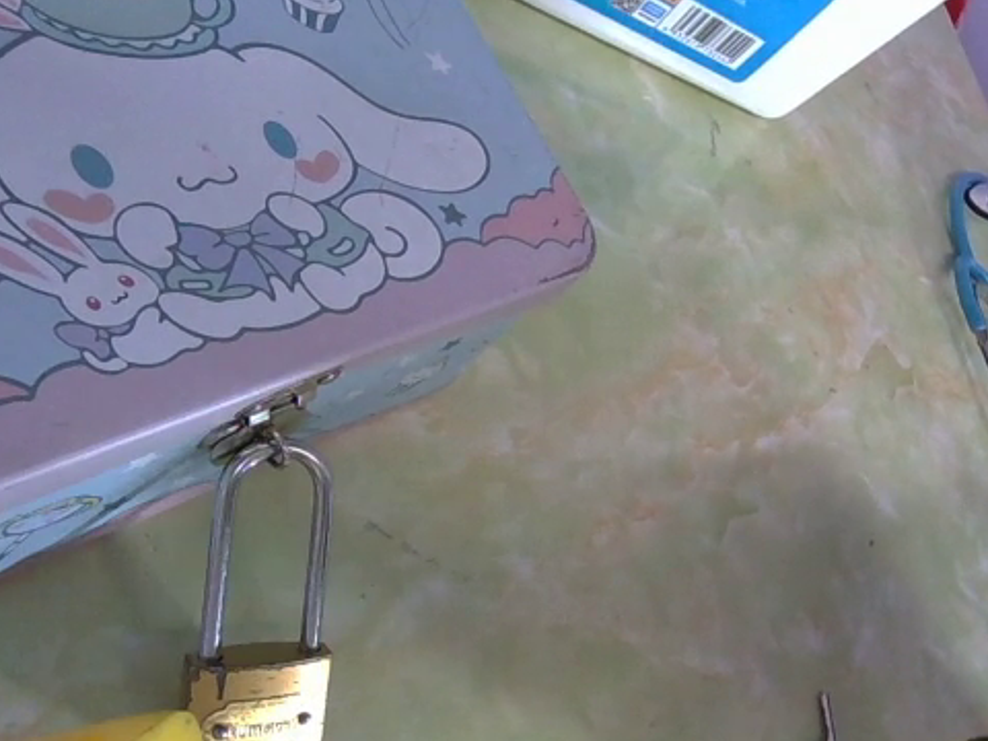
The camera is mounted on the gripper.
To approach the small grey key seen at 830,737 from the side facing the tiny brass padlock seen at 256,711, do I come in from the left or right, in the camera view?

left

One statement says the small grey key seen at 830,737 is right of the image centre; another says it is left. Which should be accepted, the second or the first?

the first

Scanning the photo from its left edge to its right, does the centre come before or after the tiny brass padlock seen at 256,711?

after

